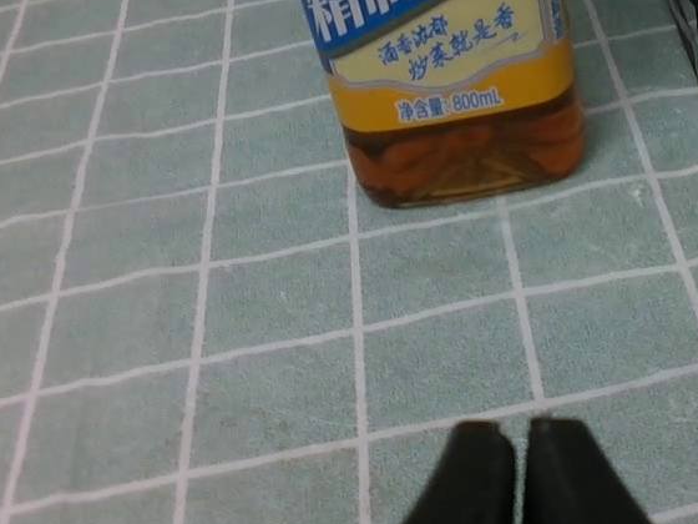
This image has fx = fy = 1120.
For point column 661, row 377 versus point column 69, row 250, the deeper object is point column 69, row 250.
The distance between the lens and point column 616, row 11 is 41.3 cm.
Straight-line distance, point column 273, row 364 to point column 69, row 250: 9.9 cm.
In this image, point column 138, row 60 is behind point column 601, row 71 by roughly 8.1 cm.
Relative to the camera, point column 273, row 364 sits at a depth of 32.4 cm.
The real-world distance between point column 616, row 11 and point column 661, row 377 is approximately 17.9 cm.
